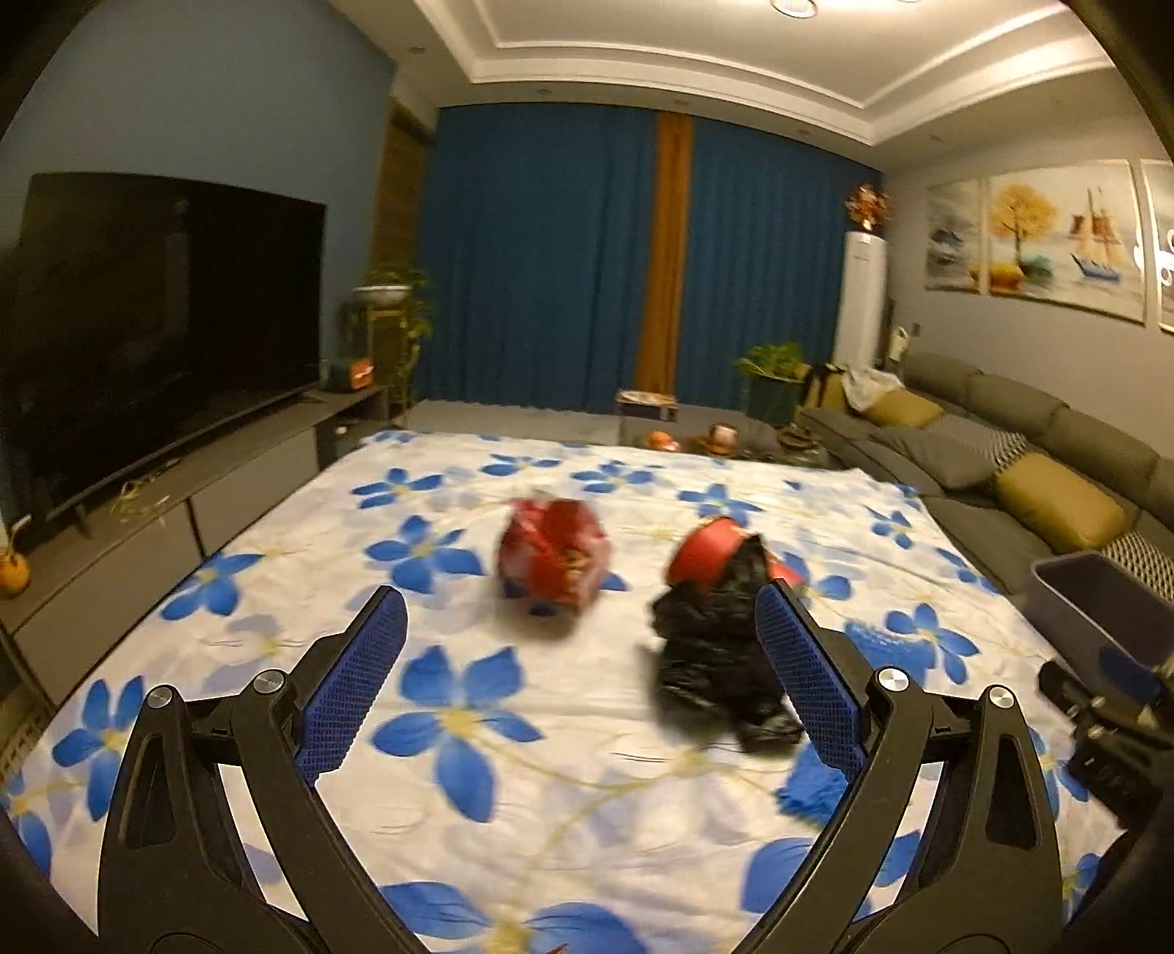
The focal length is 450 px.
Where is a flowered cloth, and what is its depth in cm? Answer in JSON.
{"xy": [470, 734], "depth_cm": 19.1}
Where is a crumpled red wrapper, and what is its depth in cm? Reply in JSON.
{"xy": [555, 562], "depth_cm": 26.7}
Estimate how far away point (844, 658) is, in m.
0.073
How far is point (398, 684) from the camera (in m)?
0.215
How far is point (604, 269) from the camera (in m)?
2.936
